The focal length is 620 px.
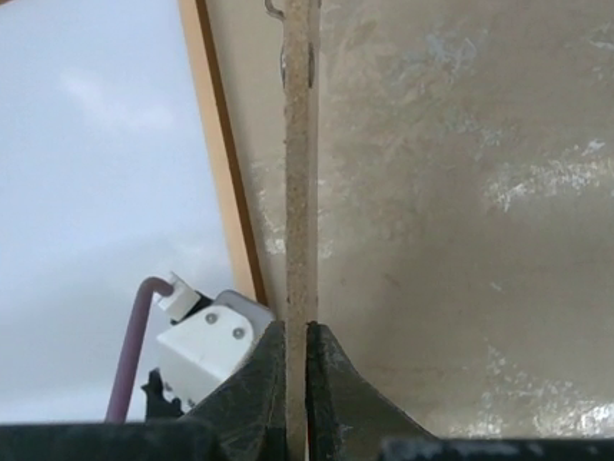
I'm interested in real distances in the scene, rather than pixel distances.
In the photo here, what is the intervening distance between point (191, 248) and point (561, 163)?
0.28 m

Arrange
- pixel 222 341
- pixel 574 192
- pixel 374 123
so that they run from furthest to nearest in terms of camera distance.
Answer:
1. pixel 374 123
2. pixel 574 192
3. pixel 222 341

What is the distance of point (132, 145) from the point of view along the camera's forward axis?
1.688 ft

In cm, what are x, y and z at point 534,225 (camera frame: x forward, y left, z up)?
(42.7, -15.7, 0.3)

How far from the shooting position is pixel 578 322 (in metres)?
0.42

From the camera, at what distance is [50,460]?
0.03m

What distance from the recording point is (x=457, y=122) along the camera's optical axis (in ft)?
1.44

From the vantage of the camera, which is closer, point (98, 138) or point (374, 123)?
point (374, 123)

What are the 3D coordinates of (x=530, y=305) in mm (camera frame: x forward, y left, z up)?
(428, -154, -52)

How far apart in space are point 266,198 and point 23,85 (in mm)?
250

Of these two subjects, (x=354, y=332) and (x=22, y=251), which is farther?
(x=22, y=251)

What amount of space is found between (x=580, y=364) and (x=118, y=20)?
445 mm

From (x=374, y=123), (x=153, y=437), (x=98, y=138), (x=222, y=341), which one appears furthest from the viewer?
(x=98, y=138)

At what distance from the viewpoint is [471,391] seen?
0.44m

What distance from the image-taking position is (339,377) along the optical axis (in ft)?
0.34

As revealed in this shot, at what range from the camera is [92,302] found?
0.53m

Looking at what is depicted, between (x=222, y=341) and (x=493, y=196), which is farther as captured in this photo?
(x=493, y=196)

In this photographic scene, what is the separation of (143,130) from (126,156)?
0.086ft

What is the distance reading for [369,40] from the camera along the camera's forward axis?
456mm

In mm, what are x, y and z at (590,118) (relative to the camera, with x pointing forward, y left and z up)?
(415, -191, 76)

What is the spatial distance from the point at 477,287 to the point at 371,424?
1.220ft

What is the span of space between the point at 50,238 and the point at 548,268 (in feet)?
1.33

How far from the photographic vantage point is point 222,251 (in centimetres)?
49.3
